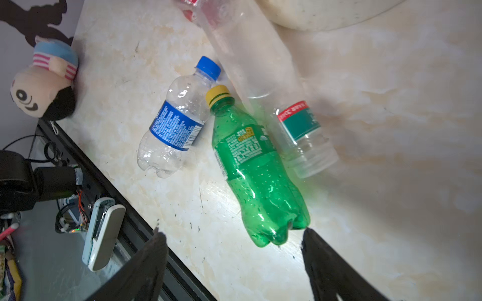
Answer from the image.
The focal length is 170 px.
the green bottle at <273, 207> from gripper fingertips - 63 millimeters
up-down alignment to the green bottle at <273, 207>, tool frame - down: 25 millimeters
